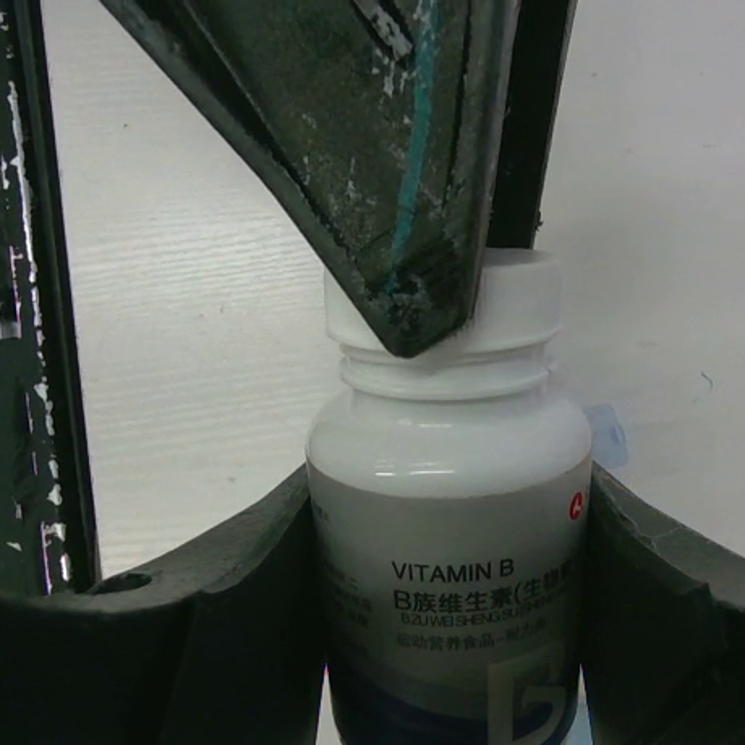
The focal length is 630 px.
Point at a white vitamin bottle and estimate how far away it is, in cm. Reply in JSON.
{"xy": [451, 457], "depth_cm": 9.2}
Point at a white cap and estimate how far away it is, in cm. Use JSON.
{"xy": [519, 290], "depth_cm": 9.2}
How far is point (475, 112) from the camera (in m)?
0.070
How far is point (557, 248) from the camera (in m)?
0.317
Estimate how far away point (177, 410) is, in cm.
29.8
